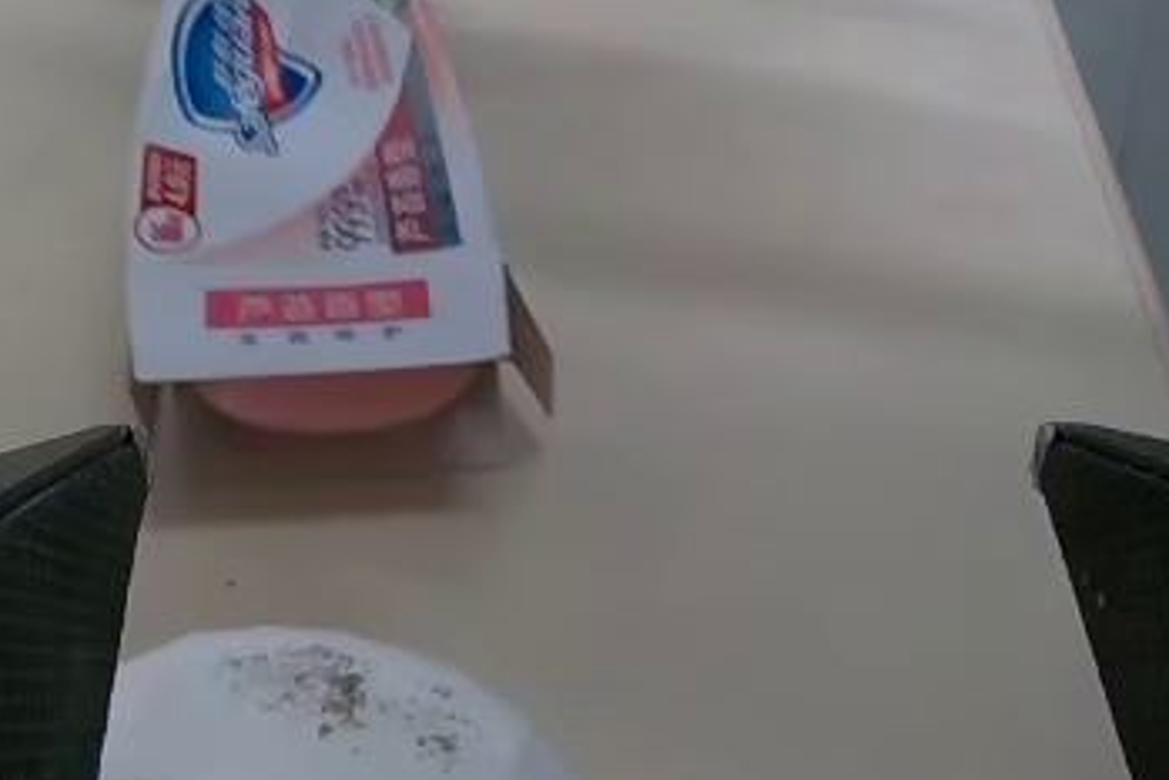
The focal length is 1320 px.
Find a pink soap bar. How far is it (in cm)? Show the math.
Position in the image: (336, 400)
Edges: (217, 412), (464, 396)
Span in pixels = √((464 - 217)² + (412 - 396)²) = 248 px
Physical span ≈ 3.9 cm
Depth = focal length · physical span / span in pixels = 1320 · 3.9 / 248 = 20.8 cm
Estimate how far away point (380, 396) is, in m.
0.209
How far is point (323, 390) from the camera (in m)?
0.207
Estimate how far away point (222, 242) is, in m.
0.208
